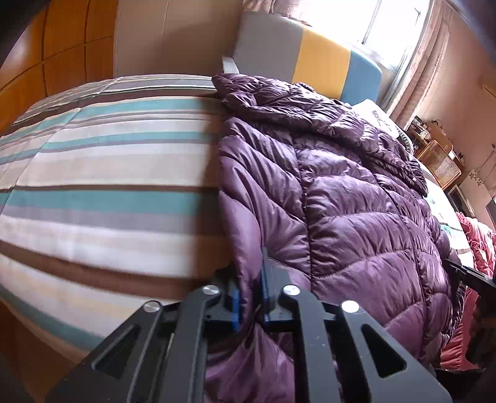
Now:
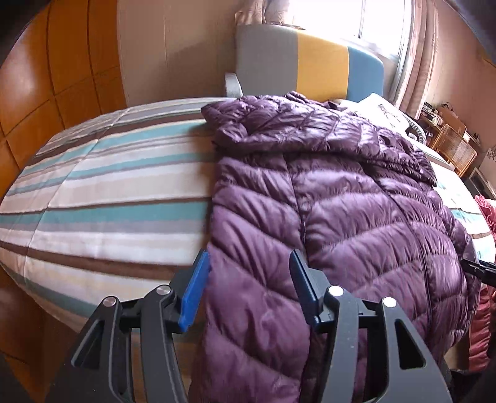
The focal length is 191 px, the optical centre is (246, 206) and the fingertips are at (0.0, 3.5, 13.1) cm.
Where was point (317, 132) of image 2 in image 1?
[324, 117]
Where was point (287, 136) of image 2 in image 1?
[296, 113]
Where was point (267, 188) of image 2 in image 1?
[274, 154]
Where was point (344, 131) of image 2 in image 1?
[349, 123]
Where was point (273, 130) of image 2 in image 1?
[282, 107]
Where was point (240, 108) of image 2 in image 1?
[252, 82]
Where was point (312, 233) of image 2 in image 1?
[313, 203]
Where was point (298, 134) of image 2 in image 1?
[306, 114]
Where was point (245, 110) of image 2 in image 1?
[258, 84]
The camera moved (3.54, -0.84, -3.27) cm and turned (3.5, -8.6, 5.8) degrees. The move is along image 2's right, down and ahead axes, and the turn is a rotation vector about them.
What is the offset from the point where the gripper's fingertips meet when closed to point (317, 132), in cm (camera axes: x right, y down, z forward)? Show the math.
Match in image 1: (324, 117)
Lens distortion: too large to triangulate
Depth ~ 24.2 cm
Right of the camera ~ 10.0 cm
Down from the camera ~ -10.4 cm
Offset = (right, down, depth) - fingertips = (10.0, -10.4, 24.2) - (0.0, 3.5, 13.1) = (10.0, -13.9, 11.1) cm
Between the fingers? no
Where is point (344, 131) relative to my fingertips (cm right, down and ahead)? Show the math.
Match in image 1: (349, 123)
Lens distortion: too large to triangulate
Depth ~ 25.5 cm
Right of the camera ~ 15.4 cm
Down from the camera ~ -11.8 cm
Offset = (right, down, depth) - fingertips = (15.4, -11.8, 25.5) - (0.0, 3.5, 13.1) = (15.4, -15.3, 12.4) cm
Between the fingers? no
